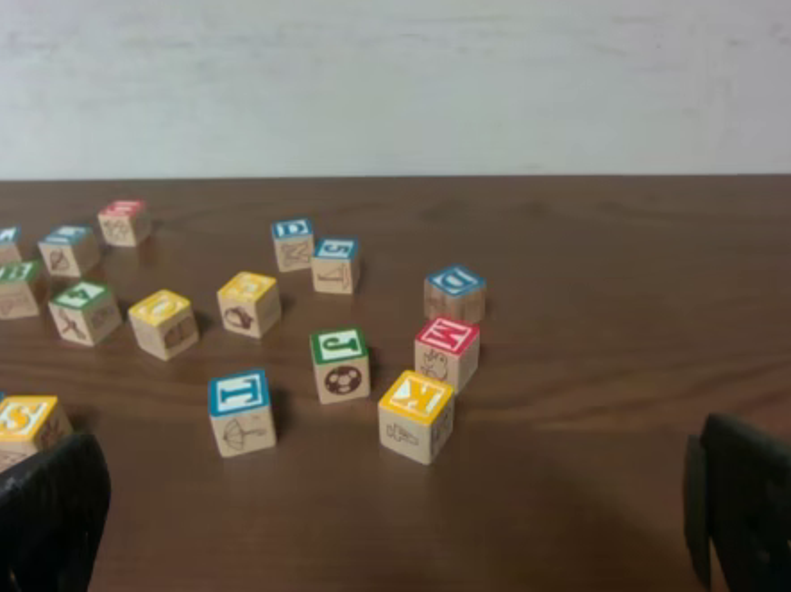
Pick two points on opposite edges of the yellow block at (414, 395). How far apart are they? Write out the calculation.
Actual span ≈ 3.0 cm
Edge pixels: (390, 386), (444, 407)
Span in the image = √((444 − 390)² + (407 − 386)²) = 58 px
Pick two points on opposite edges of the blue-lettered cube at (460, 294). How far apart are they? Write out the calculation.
Actual span ≈ 4.0 cm
Edge pixels: (425, 294), (485, 294)
Span in the image = 485 − 425 = 60 px
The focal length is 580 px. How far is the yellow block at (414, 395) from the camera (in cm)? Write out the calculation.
Distance = focal length × actual span ÷ span in the image = 580 × 3.0 ÷ 58 = 30.0 cm
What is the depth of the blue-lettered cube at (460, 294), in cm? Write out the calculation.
Distance = focal length × actual span ÷ span in the image = 580 × 4.0 ÷ 60 = 38.7 cm
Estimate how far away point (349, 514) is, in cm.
27.6
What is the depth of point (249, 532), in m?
0.269
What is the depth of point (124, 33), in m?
0.564
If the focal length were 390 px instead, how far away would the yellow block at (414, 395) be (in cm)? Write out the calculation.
Distance = focal length × actual span ÷ span in the image = 390 × 3.0 ÷ 58 = 20.2 cm
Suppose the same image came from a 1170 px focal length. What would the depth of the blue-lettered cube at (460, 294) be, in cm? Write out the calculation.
Distance = focal length × actual span ÷ span in the image = 1170 × 4.0 ÷ 60 = 78.0 cm
